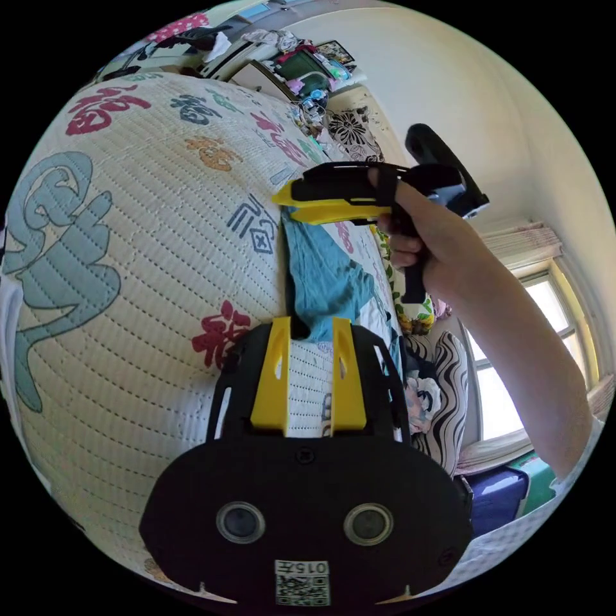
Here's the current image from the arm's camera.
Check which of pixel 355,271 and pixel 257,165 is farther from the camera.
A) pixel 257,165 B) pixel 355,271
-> B)
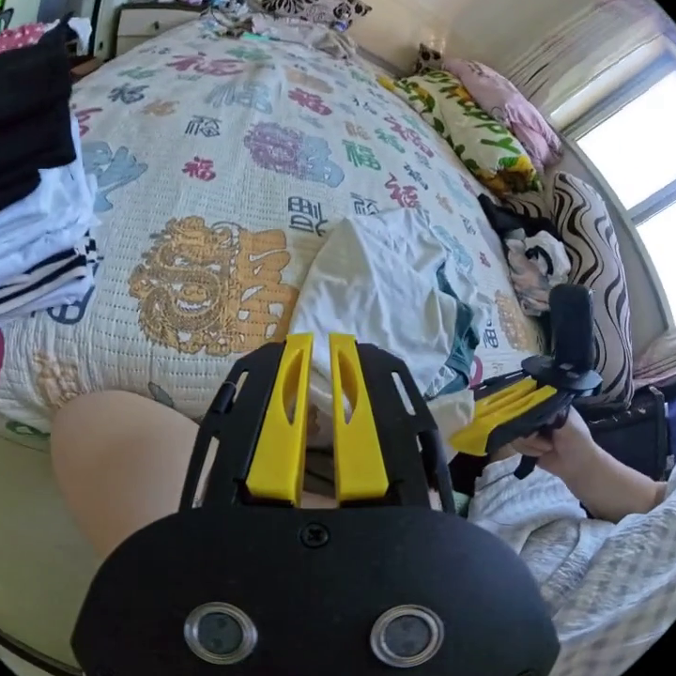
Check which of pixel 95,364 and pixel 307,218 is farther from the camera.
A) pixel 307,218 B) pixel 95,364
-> A)
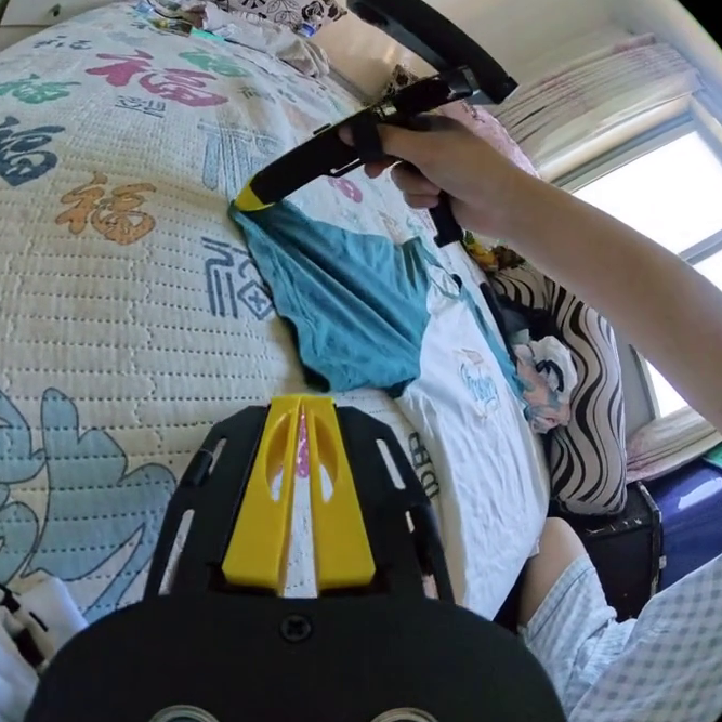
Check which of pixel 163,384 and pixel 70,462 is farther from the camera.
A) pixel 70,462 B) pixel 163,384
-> B)
